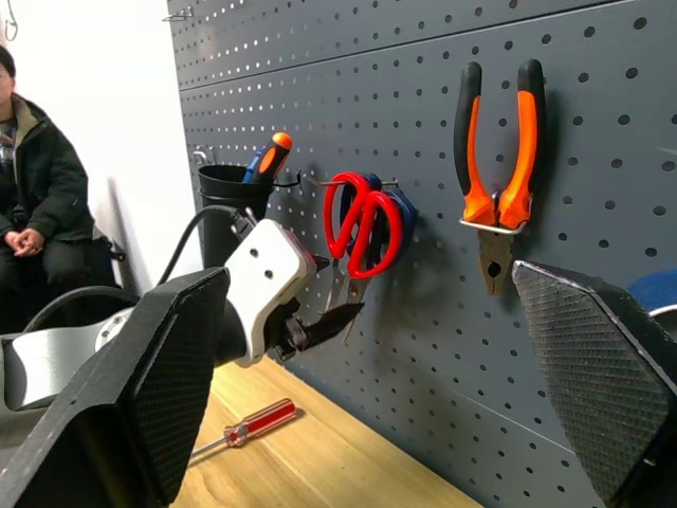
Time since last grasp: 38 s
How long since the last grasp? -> It has been 38 seconds since the last grasp.
From this vantage point, how far off is the slim red-handled screwdriver at column 248, row 422? -> 46.9 centimeters.
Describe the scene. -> A dark grey pegboard holds pliers, scissors and a black cup of tools above a wooden surface where a screwdriver lies. A white and black robot arm reaches in from the left, with dark gripper fingers in the foreground. Someone in a dark jacket sits by the white wall at the far left.
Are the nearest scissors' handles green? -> No, they're red.
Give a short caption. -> Robot arm beside a tool pegboard
